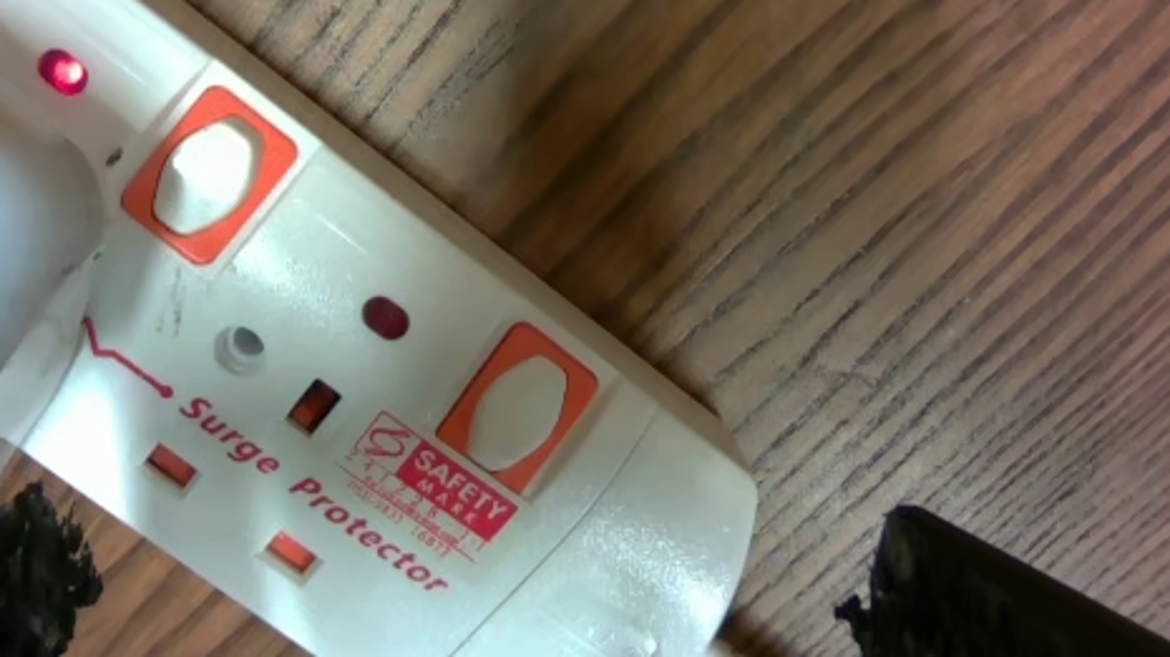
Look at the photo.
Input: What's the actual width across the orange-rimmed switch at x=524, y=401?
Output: 0.016 m
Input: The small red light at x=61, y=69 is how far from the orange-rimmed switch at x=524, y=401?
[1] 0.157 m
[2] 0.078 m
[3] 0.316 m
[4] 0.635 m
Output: [2] 0.078 m
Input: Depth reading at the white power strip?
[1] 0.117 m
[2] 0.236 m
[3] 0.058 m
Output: [1] 0.117 m
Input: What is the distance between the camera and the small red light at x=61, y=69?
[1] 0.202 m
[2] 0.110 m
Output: [2] 0.110 m
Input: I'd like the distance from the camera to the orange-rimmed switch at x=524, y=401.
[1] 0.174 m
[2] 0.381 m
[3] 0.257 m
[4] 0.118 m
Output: [4] 0.118 m
